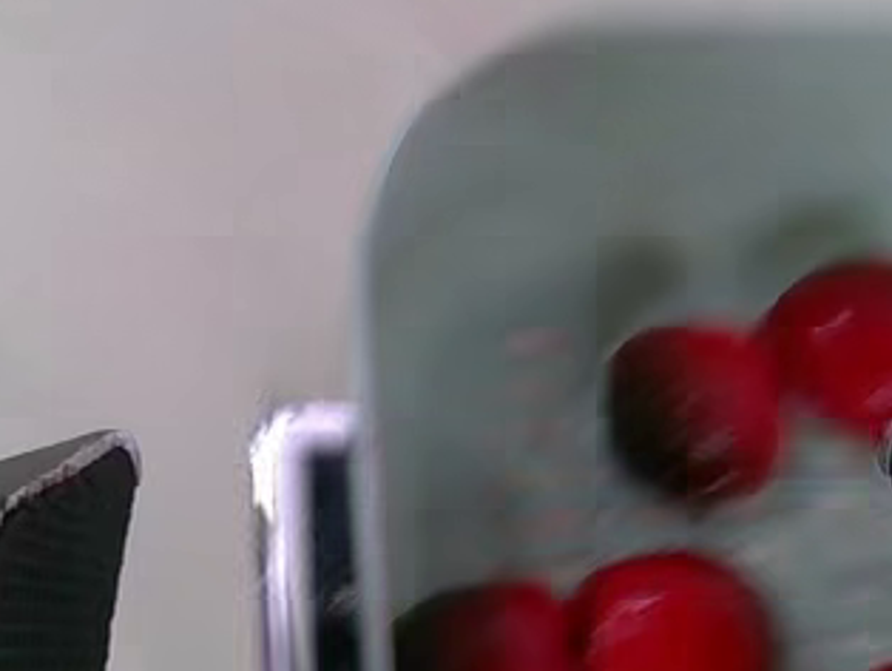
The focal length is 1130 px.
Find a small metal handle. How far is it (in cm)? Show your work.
Location: (305, 626)
Opposite edges: (259, 634), (359, 626)
Size in the image = sqrt((359 - 259)^2 + (634 - 626)^2) = 100 px
Real size: about 1.1 cm
Distance = focal length * real size / size in the image = 1130 * 1.1 / 100 = 12.4 cm
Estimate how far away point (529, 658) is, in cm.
16.2
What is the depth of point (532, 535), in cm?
18.5
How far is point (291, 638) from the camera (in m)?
0.127
